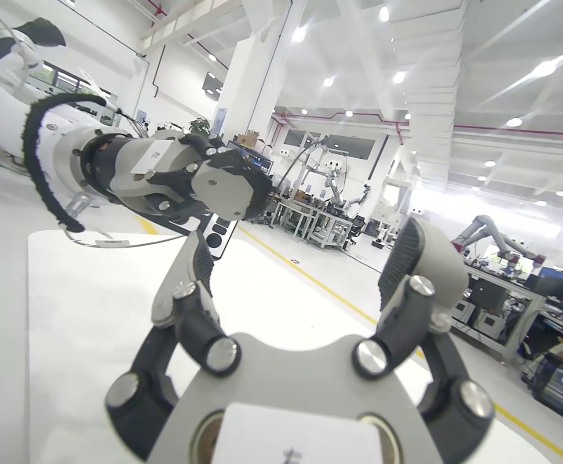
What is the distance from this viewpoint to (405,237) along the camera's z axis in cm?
8.7

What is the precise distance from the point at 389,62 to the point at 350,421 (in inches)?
232.93

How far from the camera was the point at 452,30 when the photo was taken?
3250 millimetres

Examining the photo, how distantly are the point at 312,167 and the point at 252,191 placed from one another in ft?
16.00

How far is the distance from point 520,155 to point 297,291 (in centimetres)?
738.1

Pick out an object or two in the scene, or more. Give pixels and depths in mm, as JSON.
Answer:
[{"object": "table", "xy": [87, 286], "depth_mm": 341}]

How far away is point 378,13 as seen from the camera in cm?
369.8

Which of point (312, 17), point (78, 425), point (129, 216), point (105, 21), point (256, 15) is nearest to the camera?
point (78, 425)

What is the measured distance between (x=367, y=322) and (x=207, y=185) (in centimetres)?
234.8

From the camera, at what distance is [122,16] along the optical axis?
17.699 ft

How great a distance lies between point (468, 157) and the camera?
5.82 m

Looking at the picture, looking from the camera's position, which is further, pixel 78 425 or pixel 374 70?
pixel 374 70

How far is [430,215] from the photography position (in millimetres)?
6148

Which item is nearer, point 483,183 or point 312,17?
point 312,17

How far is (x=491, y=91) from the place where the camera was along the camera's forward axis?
4190 mm

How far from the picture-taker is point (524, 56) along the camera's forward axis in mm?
3455

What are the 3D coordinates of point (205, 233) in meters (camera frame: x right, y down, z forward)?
(-0.116, 0.020, 0.242)

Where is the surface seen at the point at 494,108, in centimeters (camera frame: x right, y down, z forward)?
(445.1, -246.2, 444.7)
